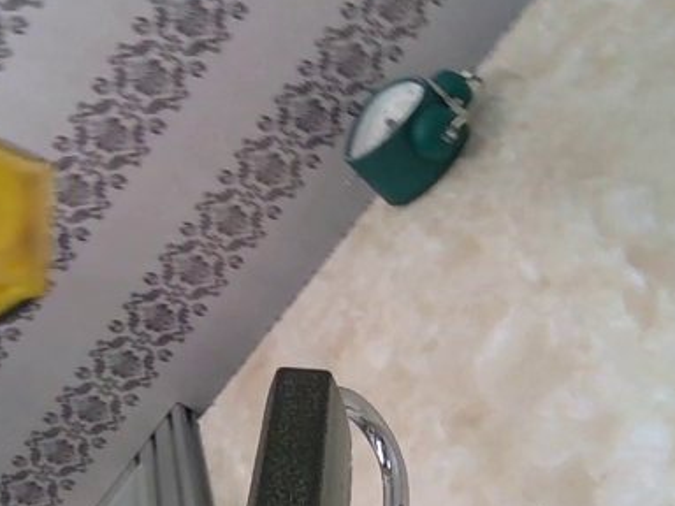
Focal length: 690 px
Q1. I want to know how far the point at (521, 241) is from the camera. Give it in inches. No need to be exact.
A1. 16 in

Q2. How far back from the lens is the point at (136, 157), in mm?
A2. 611 mm

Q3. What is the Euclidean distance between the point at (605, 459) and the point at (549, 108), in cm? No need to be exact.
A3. 26 cm

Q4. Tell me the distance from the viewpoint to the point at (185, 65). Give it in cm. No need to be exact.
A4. 60 cm

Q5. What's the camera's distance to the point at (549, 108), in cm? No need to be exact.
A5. 48 cm

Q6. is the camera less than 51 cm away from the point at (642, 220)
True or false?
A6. true

